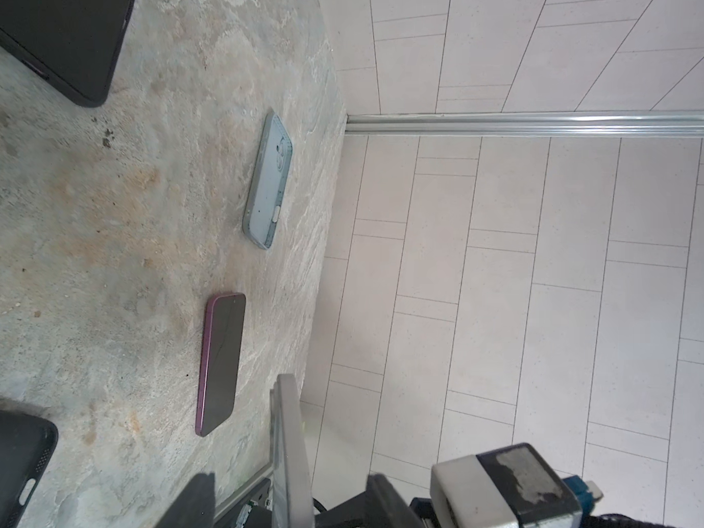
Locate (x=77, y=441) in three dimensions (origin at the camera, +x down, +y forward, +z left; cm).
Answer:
(11.2, 19.3, 18.4)

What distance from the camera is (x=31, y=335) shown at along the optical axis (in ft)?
0.53

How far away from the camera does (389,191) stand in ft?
2.84

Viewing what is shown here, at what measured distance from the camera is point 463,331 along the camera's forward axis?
77.9 cm

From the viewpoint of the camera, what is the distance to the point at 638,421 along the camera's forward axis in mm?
709

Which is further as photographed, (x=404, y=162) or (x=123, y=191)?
(x=404, y=162)

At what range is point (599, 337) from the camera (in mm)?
743

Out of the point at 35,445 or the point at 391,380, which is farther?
the point at 391,380

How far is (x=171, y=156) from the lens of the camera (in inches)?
10.40

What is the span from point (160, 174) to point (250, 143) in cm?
15.7

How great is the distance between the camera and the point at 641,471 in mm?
693

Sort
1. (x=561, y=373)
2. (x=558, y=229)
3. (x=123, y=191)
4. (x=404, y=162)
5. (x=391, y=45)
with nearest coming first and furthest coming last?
(x=123, y=191), (x=391, y=45), (x=561, y=373), (x=558, y=229), (x=404, y=162)

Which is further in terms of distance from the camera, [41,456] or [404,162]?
[404,162]

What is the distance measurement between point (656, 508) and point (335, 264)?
72.3 cm

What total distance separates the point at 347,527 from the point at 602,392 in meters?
0.70

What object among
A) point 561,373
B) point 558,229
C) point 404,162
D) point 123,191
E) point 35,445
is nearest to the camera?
point 35,445

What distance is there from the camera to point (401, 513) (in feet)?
0.24

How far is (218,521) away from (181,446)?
16.7cm

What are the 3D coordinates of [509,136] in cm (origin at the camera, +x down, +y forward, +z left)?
(-25.4, 84.3, -32.9)

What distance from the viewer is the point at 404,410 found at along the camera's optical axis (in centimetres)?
76.5

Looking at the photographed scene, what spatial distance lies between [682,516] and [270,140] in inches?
35.50

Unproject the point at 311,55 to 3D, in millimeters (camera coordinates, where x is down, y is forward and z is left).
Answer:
(-305, 565, 70)

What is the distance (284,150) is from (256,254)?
0.458 feet
